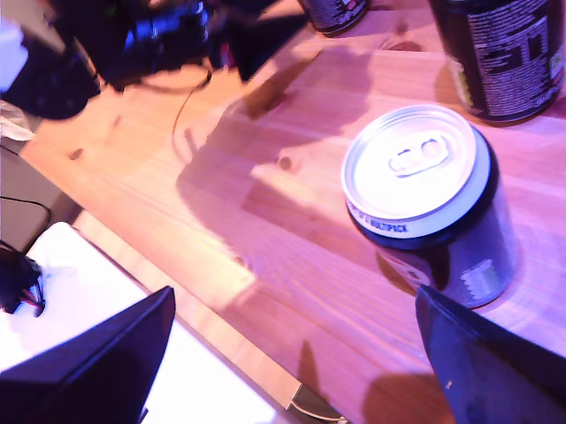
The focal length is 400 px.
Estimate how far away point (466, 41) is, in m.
0.22
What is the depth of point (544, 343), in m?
0.21
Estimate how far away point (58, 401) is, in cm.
7.6
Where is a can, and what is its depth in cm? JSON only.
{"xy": [423, 189], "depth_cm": 15.2}
